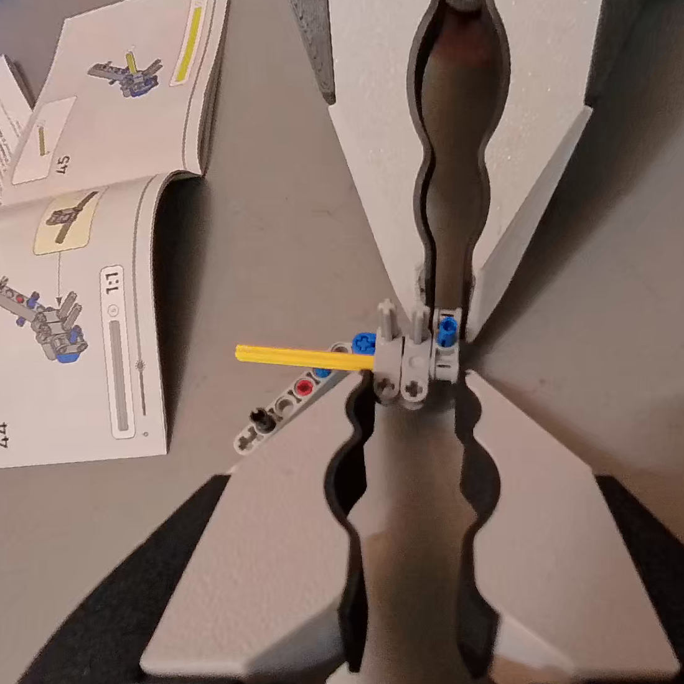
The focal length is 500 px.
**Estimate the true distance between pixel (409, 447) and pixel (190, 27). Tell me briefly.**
It's about 251 millimetres.

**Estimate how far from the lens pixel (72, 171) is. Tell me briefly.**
Approximately 267 millimetres.

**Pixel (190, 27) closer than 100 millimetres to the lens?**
no

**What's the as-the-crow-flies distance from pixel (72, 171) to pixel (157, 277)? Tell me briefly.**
Straight line: 76 millimetres.

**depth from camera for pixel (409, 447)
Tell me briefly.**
Around 153 millimetres.

